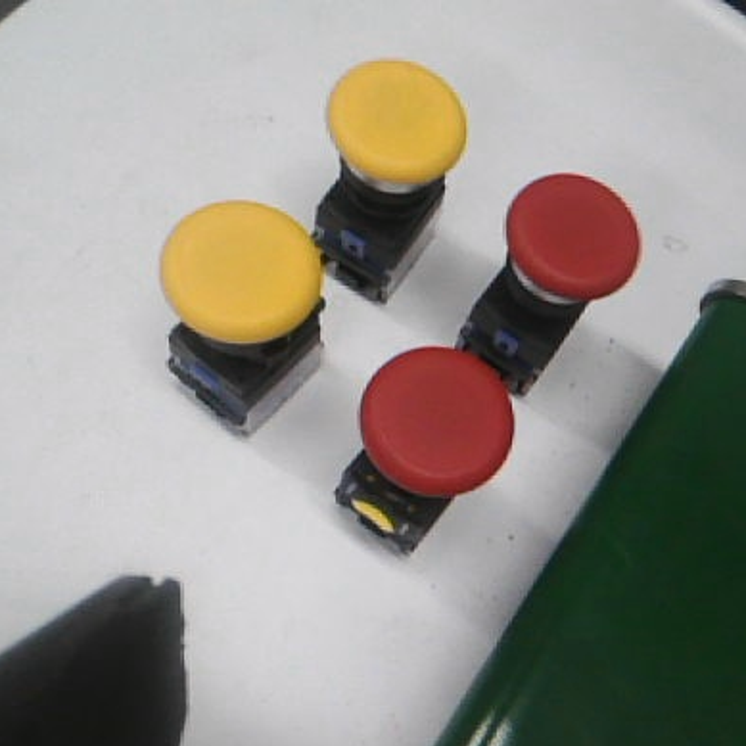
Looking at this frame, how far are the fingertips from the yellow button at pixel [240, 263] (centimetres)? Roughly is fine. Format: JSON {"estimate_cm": 15}
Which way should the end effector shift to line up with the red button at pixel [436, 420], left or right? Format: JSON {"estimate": "left"}
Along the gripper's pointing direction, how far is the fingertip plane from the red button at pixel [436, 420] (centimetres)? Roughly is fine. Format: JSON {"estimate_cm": 12}
